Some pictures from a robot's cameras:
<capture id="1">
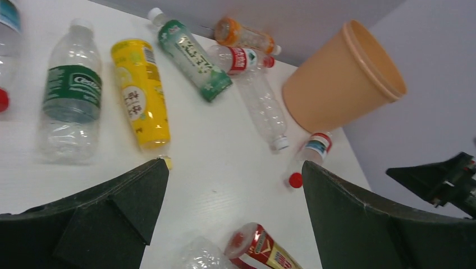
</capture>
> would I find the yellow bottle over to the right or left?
left
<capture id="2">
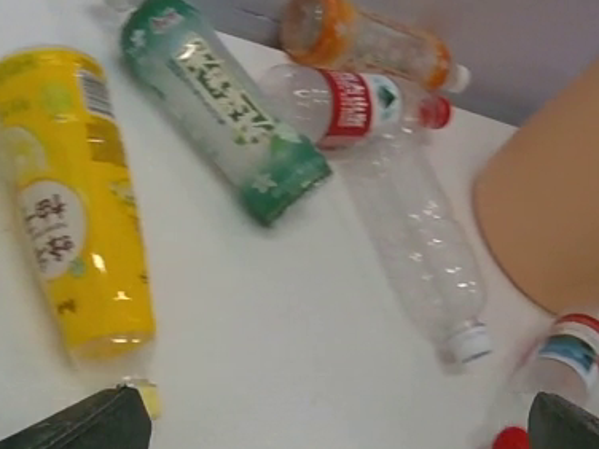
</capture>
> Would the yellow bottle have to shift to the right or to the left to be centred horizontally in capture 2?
right
